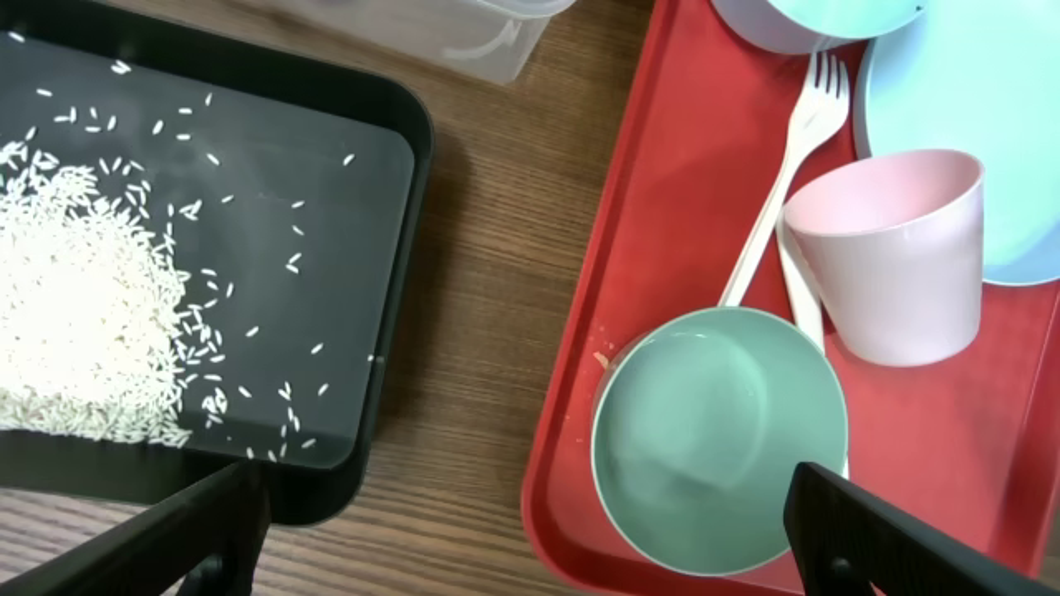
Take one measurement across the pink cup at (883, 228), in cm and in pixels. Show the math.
Actual span ≈ 9.8 cm
Edge pixels: (883, 156), (883, 363)
Apparent span = 363 - 156 = 207 px
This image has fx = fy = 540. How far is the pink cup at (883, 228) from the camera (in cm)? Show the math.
Depth = focal length × actual span / apparent span = 540 × 9.8 / 207 = 25.6 cm
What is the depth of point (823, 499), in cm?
8.3
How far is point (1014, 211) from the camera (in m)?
0.304
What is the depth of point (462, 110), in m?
0.262
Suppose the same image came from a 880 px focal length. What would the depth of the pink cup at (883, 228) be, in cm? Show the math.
Depth = focal length × actual span / apparent span = 880 × 9.8 / 207 = 41.7 cm
